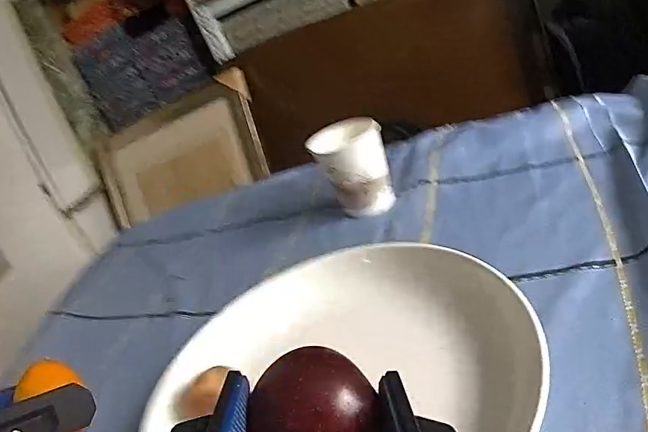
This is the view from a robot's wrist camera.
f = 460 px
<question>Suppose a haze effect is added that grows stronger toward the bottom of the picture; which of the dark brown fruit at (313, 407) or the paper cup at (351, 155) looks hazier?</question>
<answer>The dark brown fruit</answer>
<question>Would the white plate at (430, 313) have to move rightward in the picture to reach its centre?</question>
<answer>No</answer>
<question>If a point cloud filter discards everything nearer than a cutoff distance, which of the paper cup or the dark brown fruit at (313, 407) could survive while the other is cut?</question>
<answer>The paper cup</answer>
